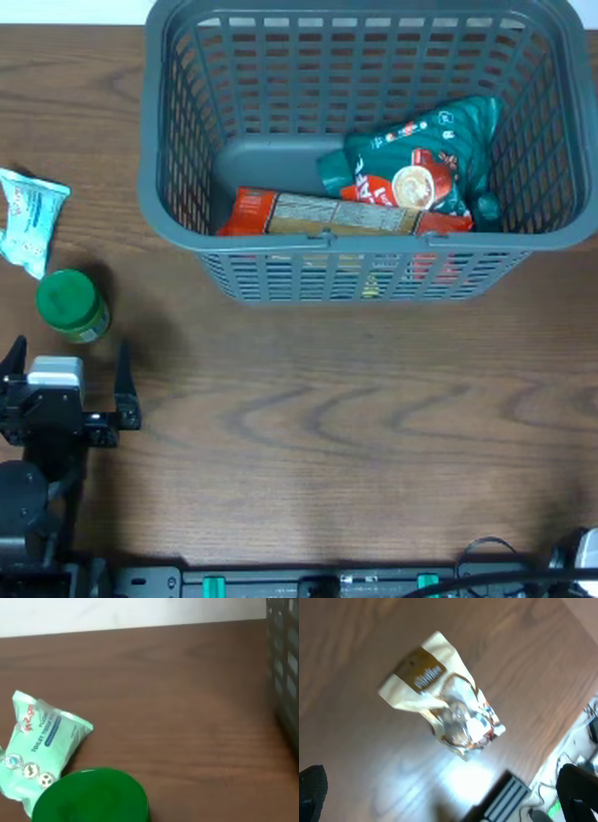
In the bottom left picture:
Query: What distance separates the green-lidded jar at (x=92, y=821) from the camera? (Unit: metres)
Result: 0.202 m
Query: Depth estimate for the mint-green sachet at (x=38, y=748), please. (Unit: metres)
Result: 0.315 m
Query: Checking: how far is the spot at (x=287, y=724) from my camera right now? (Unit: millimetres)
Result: 349 mm
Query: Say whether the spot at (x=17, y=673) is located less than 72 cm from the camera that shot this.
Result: yes
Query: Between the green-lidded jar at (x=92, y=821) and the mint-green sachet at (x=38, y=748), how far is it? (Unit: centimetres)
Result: 13.3 cm
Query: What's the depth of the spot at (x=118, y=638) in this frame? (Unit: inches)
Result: 23.1 in
